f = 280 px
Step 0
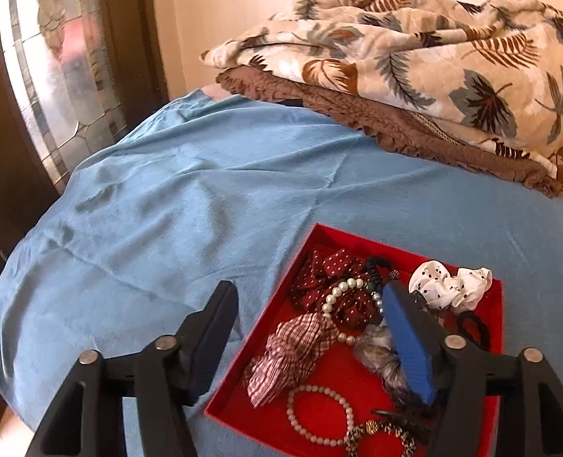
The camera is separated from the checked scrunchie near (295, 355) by eight inches.
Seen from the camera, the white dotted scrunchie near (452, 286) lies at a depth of nine inches.
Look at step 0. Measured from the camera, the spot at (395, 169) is eighteen inches away.
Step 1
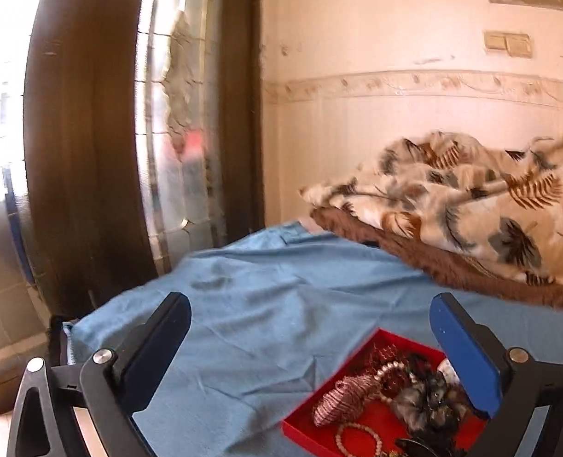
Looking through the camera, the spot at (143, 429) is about eleven inches away.
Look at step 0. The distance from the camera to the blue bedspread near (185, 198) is sixteen inches.
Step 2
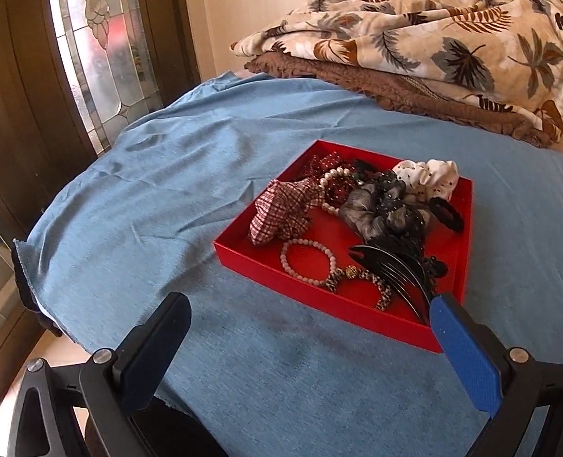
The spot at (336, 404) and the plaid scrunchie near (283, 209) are seven inches apart.
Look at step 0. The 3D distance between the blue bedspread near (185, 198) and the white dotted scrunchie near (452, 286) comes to fourteen inches.
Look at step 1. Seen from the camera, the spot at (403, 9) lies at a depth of twenty-nine inches.
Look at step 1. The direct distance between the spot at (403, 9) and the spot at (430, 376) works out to forty-five inches.
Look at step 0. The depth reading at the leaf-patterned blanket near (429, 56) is sixteen inches.
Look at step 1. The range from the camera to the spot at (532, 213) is seventeen inches.
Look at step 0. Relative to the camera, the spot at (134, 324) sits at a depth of eleven inches.
